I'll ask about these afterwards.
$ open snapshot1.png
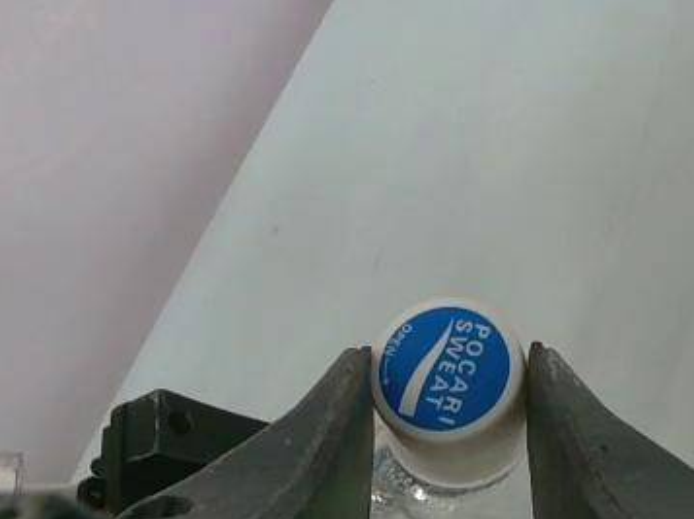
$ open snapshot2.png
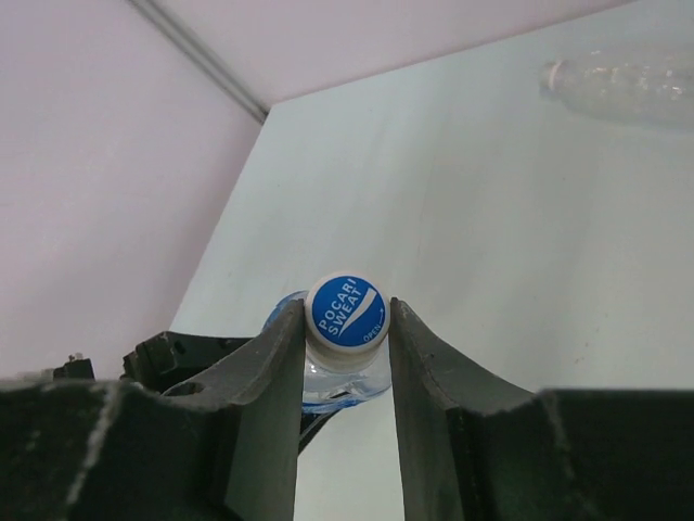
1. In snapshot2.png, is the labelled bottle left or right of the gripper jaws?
right
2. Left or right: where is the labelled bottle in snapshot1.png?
right
